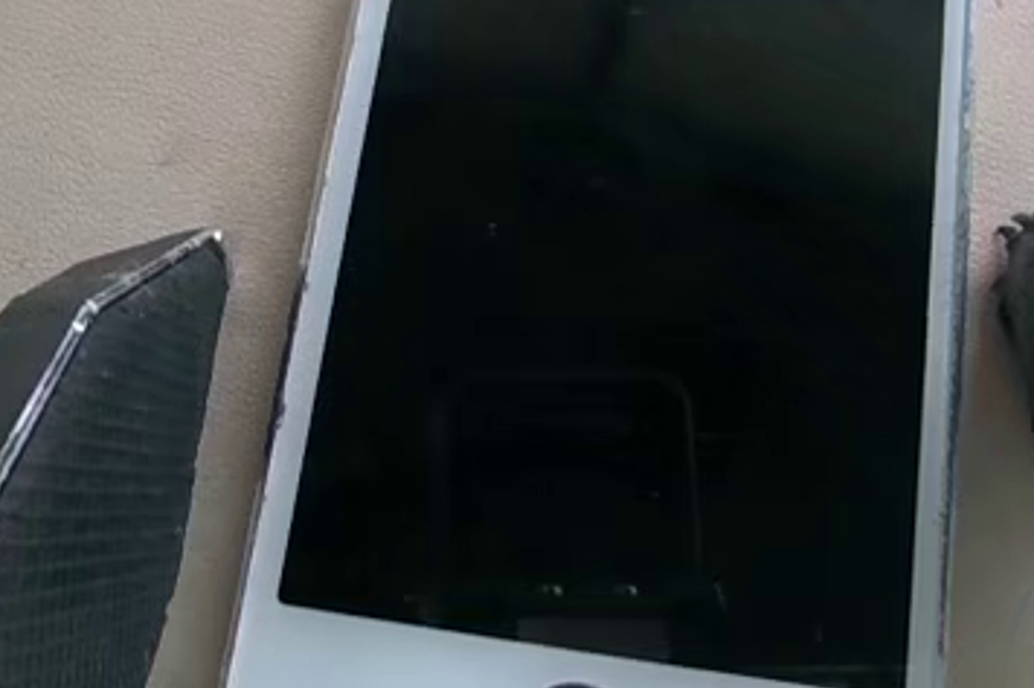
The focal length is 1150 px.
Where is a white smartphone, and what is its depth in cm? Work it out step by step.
Location: (649, 207)
Edges: (319, 192), (966, 253)
Size in the image = √((966 - 319)² + (253 - 192)²) = 650 px
True size ≈ 5.8 cm
Depth = focal length × true size / size in the image = 1150 × 5.8 / 650 = 10.3 cm
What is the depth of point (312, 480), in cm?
9.4
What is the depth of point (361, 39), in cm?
10.6
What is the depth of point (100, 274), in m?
0.080
